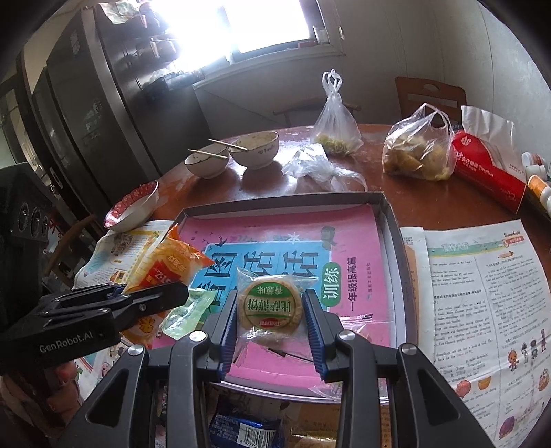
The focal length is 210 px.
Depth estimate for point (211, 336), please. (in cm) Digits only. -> 8.0
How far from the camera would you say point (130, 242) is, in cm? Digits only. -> 38.1
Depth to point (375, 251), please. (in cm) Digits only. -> 21.3
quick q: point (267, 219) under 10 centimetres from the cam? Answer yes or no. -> no
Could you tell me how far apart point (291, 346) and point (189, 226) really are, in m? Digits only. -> 0.281
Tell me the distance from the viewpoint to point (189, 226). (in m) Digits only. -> 0.325
